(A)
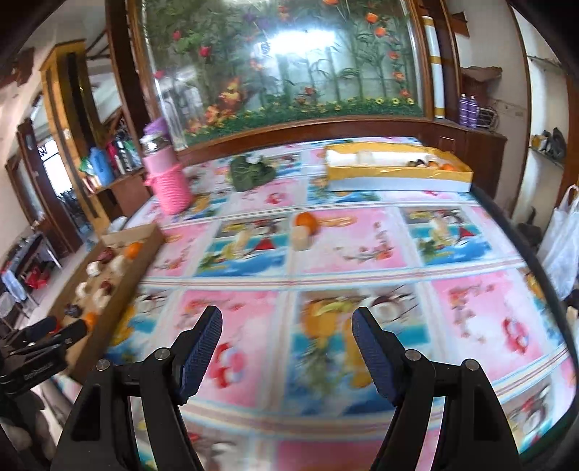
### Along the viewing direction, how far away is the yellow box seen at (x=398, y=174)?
0.325 m

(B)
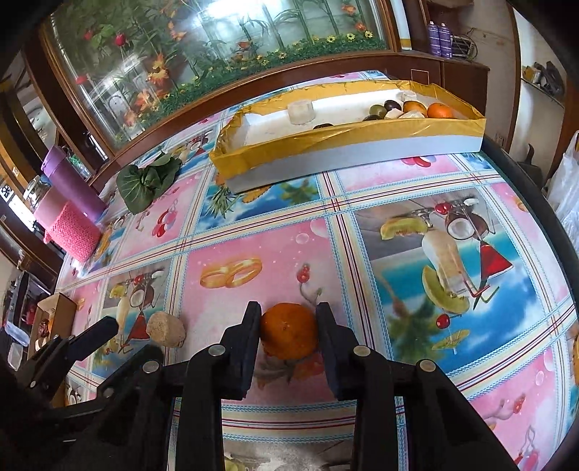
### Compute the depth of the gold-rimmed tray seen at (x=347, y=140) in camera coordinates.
0.166 m

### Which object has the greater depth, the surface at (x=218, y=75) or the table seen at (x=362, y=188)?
the surface at (x=218, y=75)

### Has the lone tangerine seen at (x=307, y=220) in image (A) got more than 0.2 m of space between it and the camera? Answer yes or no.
yes

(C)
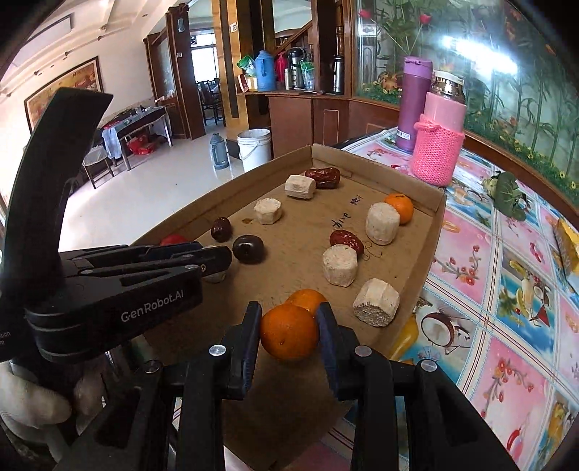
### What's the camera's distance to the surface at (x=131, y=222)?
1.588 m

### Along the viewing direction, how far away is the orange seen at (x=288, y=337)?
0.102 m

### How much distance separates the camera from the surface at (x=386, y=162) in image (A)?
0.450 m

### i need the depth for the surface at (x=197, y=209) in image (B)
0.233 m

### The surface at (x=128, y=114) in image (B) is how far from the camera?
0.903 m

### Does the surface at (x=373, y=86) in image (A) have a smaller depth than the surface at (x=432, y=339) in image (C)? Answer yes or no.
no

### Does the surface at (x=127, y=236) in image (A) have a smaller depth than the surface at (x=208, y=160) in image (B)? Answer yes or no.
no

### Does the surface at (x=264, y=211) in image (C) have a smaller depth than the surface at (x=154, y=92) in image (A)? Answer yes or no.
yes

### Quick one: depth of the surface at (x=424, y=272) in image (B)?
0.121 m

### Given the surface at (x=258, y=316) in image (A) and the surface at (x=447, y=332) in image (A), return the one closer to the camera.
the surface at (x=447, y=332) in image (A)

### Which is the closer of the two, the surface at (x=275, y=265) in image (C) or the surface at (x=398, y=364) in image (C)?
the surface at (x=398, y=364) in image (C)

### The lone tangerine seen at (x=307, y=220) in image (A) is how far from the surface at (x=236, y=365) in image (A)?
0.194 m

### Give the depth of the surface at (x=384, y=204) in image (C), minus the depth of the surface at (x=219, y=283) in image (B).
0.031 m

